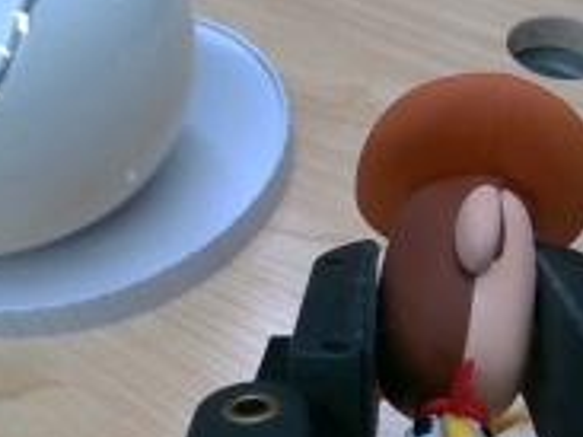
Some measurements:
Pick the farther one: the surface at (546, 189) or the surface at (119, 339).
A) the surface at (119, 339)
B) the surface at (546, 189)
A)
Which one's nearer, the surface at (453, 432) or the surface at (186, 183)?
A) the surface at (453, 432)
B) the surface at (186, 183)
A)
Measure the surface at (119, 339) to the surface at (453, 432), straight line.
A) 7 inches
B) 15 inches
A)
I need the depth offset of the surface at (103, 339) relative to the surface at (520, 183), please.
A) 2 inches
B) 5 inches
B)
distance from camera to the surface at (428, 416)? Roughly is fine.
3 inches
Measure how far the surface at (546, 189) and the surface at (186, 183) are from each other.
A) 7 inches
B) 4 inches
C) 15 inches
D) 10 inches
A)
